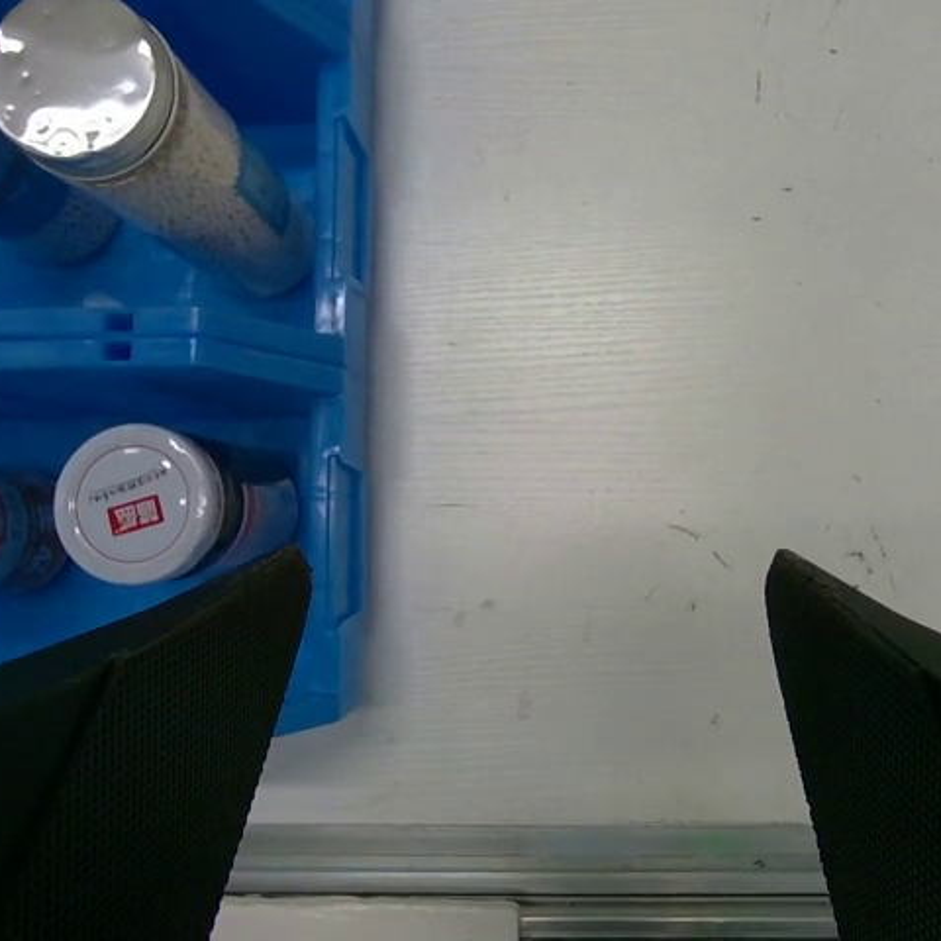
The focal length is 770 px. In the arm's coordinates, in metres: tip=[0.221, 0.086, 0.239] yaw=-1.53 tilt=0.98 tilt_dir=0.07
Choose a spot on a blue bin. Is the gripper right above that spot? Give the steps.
Blue bin: pixel (53, 353)
Spot straight below the gripper: (578, 558)
Error right in the image ≈ -0.187 m
Error up in the image ≈ 0.074 m
Image right, in the arm's axes = (cos(yaw), sin(yaw)) = (cos(-1.53), sin(-1.53)) = (0.041, -0.999)
Image up, in the arm's axes = (-sin(yaw), cos(yaw)) = (0.999, 0.041)
Move = error right * image right + error up * image up = -0.187 * (0.041, -0.999) + 0.074 * (0.999, 0.041) = (0.066, 0.190) m
Target = tip + move = (0.221, 0.086) + (0.066, 0.190) = (0.287, 0.276) m
Distance to move = sqrt(0.066^2 + 0.190^2) = 0.201 m
Lined up (within 0.02 m)? 0.201 >= 0.02, so no
